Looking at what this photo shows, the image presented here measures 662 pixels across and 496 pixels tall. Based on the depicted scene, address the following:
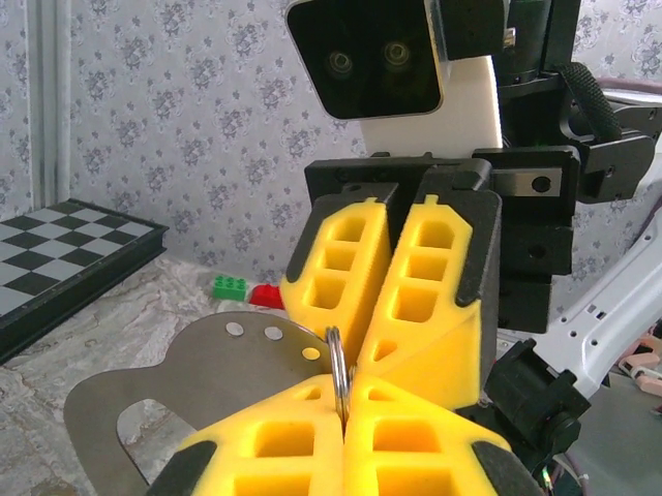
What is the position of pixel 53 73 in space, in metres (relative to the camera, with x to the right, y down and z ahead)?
(-0.460, -0.284, 0.652)

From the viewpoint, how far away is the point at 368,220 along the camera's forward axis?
0.128 m

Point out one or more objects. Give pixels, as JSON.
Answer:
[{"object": "keyring", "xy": [334, 357]}]

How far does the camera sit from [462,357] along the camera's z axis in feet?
0.331

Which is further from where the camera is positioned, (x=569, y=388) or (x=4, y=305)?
(x=4, y=305)

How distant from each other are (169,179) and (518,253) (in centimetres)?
68.6

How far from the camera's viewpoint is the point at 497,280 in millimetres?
122

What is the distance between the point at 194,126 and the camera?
67.6 cm

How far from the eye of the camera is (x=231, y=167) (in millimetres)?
695

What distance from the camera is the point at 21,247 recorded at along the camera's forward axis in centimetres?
51.8

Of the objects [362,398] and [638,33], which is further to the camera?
[638,33]

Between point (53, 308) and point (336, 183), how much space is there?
1.473 ft

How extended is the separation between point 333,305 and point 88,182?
2.542ft

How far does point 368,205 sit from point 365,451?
84mm

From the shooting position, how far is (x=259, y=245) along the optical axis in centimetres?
74.1

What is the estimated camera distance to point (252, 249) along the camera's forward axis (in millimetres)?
745

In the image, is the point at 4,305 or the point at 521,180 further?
the point at 4,305

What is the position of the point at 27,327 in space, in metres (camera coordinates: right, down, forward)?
(-0.326, 0.083, 0.423)
